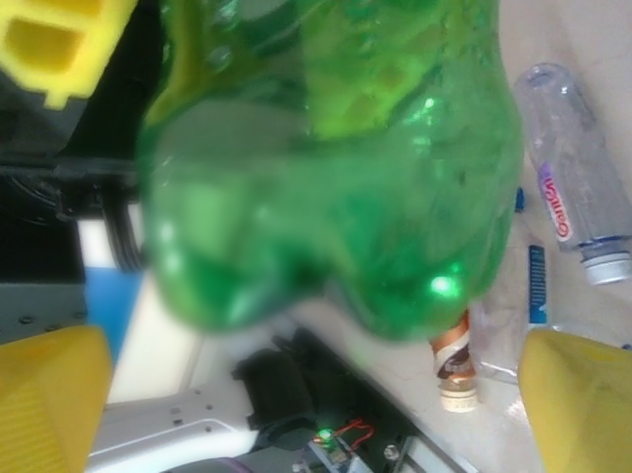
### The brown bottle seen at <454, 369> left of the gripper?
No

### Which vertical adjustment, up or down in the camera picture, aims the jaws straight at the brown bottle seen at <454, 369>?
Move the hand down.

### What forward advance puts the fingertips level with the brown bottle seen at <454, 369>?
Roughly 235 millimeters ahead of the tips.

